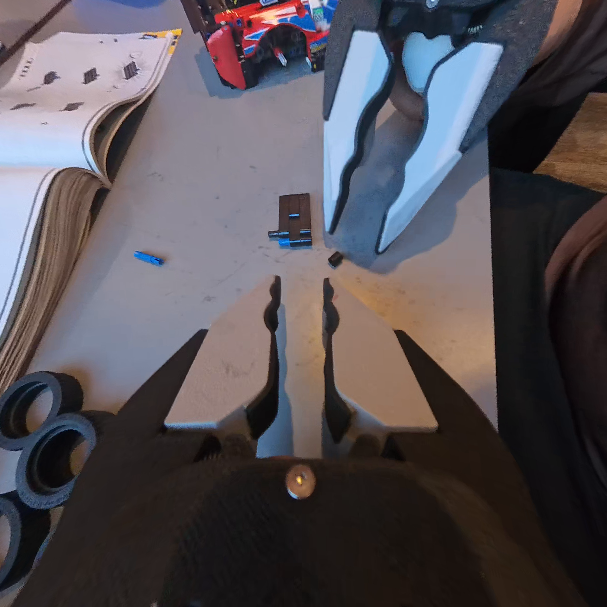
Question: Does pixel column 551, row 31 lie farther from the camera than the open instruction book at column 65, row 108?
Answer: no

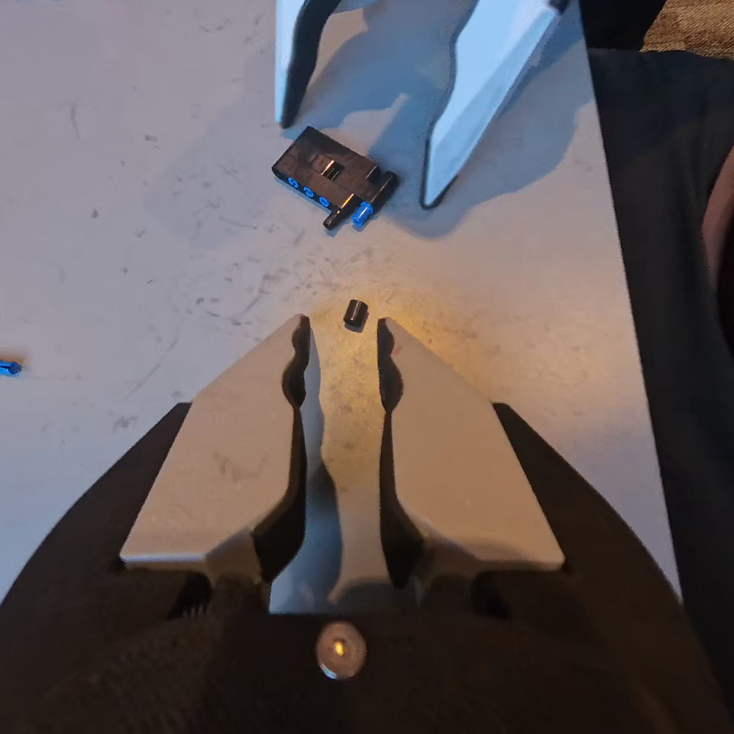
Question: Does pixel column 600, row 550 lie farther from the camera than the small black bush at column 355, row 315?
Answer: no

